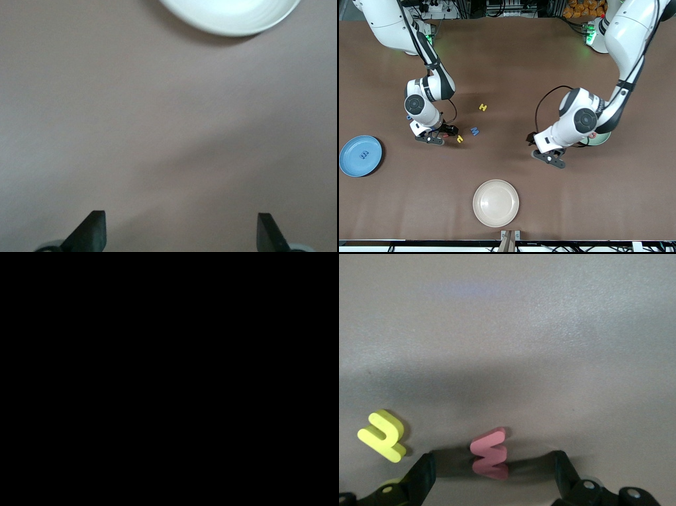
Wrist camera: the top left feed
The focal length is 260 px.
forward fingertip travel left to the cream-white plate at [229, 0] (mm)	145
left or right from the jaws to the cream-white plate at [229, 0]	right
